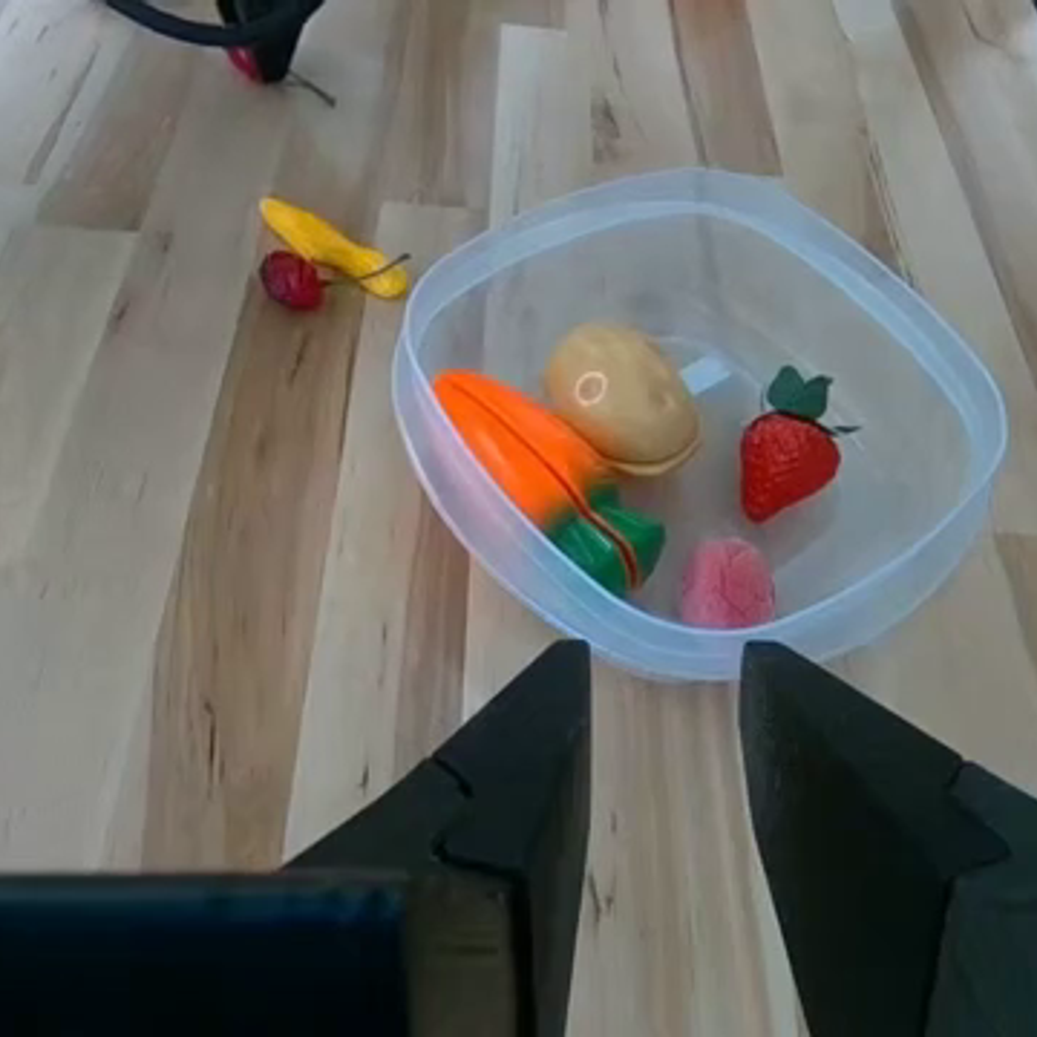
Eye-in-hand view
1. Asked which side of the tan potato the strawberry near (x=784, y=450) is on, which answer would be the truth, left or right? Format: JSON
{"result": "right"}
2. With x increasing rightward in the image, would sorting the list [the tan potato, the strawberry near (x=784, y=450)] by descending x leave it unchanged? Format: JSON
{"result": "no"}
